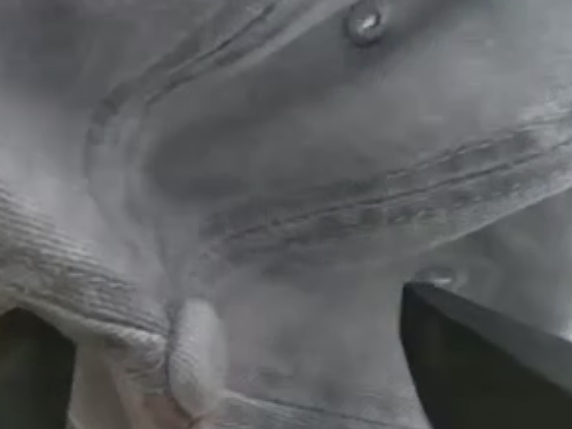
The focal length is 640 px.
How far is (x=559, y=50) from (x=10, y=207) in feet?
0.286

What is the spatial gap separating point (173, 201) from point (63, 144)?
20mm

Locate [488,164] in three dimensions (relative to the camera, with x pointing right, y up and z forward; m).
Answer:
(0.031, 0.008, 0.106)

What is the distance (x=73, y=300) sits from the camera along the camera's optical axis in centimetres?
8.3

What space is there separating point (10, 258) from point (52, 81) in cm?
2.4

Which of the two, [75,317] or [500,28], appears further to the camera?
[500,28]

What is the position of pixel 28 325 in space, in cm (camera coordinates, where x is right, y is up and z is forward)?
(-3.6, -1.5, 8.4)

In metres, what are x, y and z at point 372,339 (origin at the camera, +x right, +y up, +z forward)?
(0.014, -0.022, 0.116)

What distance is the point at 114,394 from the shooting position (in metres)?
0.097

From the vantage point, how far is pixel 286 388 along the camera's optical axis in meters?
0.111

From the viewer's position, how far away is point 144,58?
84 mm

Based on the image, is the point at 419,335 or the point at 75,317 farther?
the point at 419,335

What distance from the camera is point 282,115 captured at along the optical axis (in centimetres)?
9.8

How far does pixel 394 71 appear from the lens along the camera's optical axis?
0.332 ft

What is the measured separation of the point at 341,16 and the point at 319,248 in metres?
0.036

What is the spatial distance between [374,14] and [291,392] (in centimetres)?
6.3

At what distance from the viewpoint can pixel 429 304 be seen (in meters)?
0.101

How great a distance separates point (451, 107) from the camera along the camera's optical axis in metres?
0.105

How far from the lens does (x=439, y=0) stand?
0.100 meters
